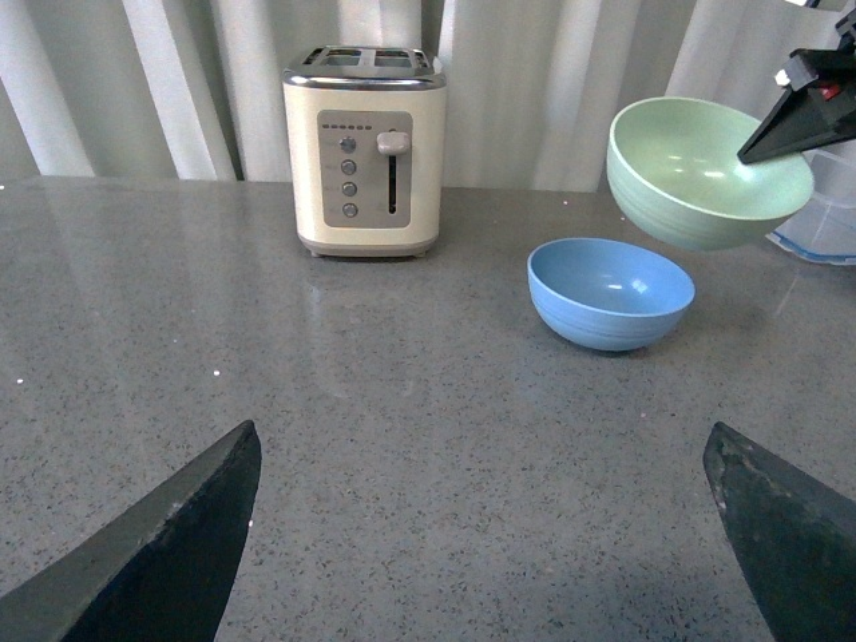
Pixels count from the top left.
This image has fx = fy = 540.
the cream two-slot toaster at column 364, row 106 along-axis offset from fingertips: 0.42 metres.
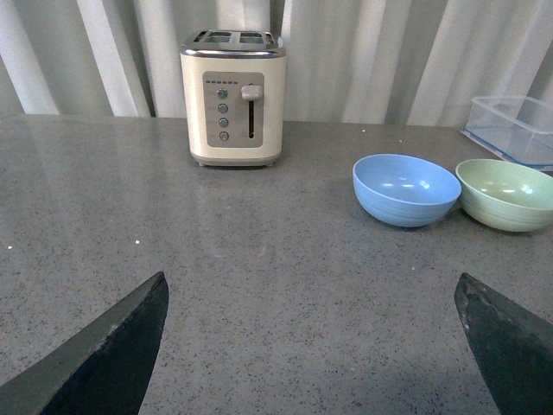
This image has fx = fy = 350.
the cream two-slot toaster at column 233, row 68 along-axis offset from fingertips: 0.42 metres.
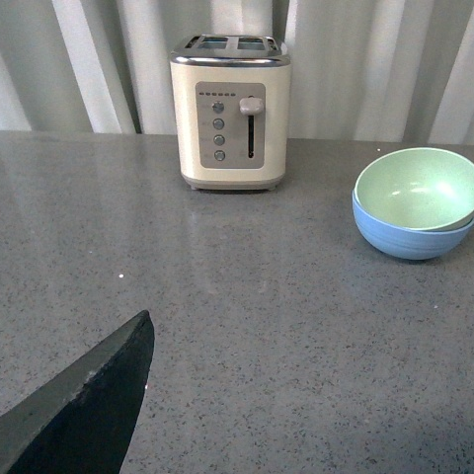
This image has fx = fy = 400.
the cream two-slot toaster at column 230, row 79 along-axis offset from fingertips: 0.42 metres.
